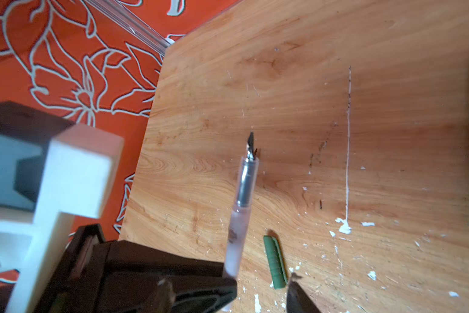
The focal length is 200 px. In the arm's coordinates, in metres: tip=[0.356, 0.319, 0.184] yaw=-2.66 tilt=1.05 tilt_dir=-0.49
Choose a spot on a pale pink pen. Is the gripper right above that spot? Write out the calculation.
Pale pink pen: pixel (230, 269)
Going straight down, the gripper lands at: (339, 269)
Error right in the image ~ -0.026 m
Error up in the image ~ 0.006 m
Image right, in the arm's axes = (cos(yaw), sin(yaw)) = (cos(-2.66), sin(-2.66)) = (-0.886, -0.463)
Image up, in the arm's axes = (-sin(yaw), cos(yaw)) = (0.463, -0.886)
Move = error right * image right + error up * image up = -0.026 * (-0.886, -0.463) + 0.006 * (0.463, -0.886) = (0.026, 0.007) m
Target = tip + move = (0.356, 0.319) + (0.026, 0.007) = (0.382, 0.326) m
Length of the move = sqrt(0.026**2 + 0.007**2) = 0.027 m
Lined up (within 0.02 m)? 0.027 >= 0.02, so no
